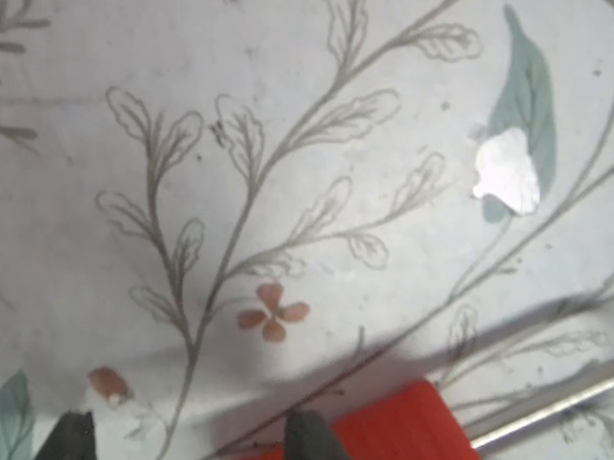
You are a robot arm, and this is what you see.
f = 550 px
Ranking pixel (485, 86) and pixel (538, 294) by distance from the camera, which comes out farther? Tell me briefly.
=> Between pixel (485, 86) and pixel (538, 294), the more distant from the lens is pixel (538, 294).
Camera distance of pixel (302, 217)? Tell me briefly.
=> Pixel (302, 217) sits 9.7cm from the camera.
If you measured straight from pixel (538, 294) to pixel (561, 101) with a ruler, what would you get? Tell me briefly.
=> Taking depth into account, pixel (538, 294) and pixel (561, 101) are 3.6cm apart.
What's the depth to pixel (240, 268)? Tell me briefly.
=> Looking through the camera, pixel (240, 268) is about 9.8cm away.
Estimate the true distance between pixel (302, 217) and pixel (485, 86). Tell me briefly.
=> The distance separating pixel (302, 217) and pixel (485, 86) is roughly 3.6cm.
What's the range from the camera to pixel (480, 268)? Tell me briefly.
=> From the viewpoint of this photo, pixel (480, 268) is 11.2cm away.
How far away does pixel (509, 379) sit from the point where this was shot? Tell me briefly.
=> The depth of pixel (509, 379) is 12.7cm.
